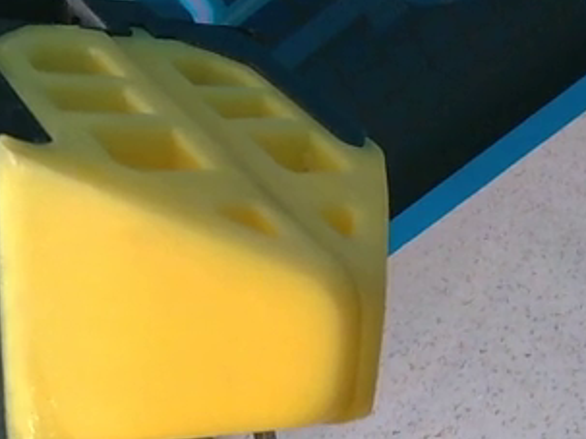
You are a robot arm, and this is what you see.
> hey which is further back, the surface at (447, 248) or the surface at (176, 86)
surface at (447, 248)
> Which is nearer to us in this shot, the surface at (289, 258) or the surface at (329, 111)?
surface at (289, 258)
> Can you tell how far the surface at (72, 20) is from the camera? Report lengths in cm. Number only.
12.3
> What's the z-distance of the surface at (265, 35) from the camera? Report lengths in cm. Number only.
68.3
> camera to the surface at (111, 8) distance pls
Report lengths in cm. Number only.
12.1
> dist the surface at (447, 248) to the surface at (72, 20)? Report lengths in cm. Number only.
53.6
